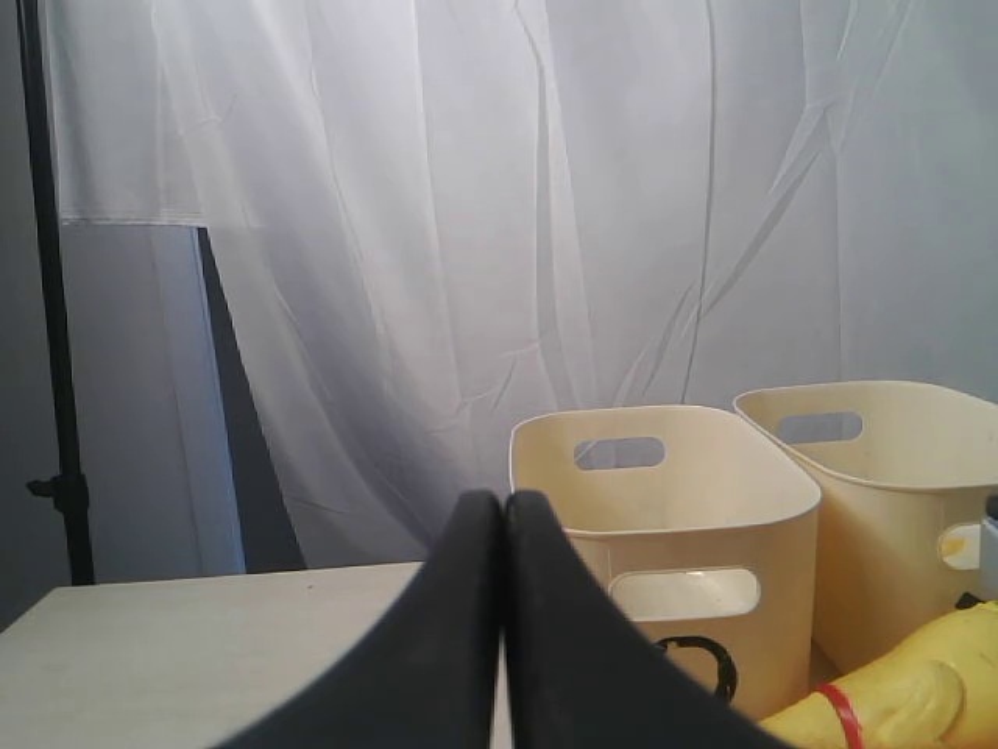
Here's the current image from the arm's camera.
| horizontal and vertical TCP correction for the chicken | right 20.9 cm, then down 22.5 cm |
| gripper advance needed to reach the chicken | 19.4 cm |
